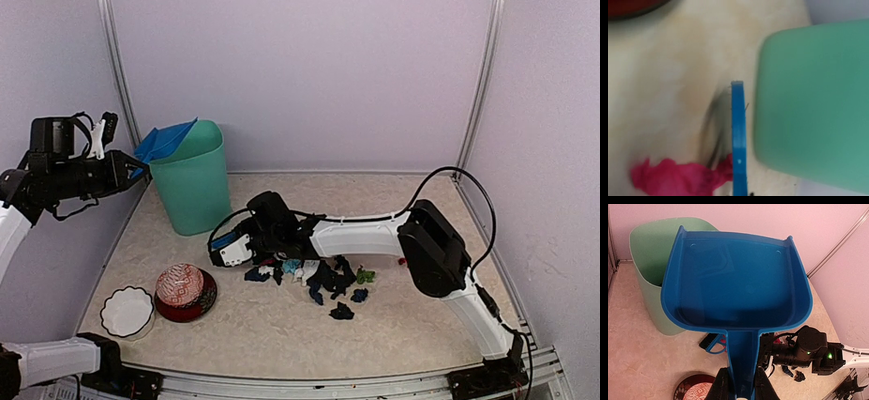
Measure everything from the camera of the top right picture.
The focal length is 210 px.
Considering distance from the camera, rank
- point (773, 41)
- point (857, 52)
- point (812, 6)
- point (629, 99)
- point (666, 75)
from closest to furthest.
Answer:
1. point (629, 99)
2. point (666, 75)
3. point (857, 52)
4. point (773, 41)
5. point (812, 6)

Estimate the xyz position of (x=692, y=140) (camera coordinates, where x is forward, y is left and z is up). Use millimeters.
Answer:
(163, 35, -34)

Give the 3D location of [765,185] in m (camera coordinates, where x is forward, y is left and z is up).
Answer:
(0.285, -0.043, -0.126)

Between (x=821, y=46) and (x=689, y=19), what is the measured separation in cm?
12.7

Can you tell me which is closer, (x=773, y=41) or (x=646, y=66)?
(x=646, y=66)

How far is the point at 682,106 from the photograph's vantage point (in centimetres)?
15.4

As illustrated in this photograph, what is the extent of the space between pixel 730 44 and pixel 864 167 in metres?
0.171

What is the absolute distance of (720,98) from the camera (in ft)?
0.629

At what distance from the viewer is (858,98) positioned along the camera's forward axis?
0.543 ft

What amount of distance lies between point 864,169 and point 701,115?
15.3 centimetres

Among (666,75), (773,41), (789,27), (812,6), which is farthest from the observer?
(812,6)

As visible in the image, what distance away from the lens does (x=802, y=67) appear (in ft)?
0.663

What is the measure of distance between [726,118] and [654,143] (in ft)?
0.270

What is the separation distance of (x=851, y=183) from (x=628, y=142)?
19.8 cm

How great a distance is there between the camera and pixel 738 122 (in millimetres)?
131

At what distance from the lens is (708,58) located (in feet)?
0.579

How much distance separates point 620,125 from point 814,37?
0.625 ft

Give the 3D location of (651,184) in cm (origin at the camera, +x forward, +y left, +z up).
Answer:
(12.7, 5.7, -5.7)

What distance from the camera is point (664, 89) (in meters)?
0.139

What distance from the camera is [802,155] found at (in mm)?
200

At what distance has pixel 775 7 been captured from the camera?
0.293 metres

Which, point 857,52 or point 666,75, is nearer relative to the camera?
point 666,75

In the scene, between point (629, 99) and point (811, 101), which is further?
point (811, 101)
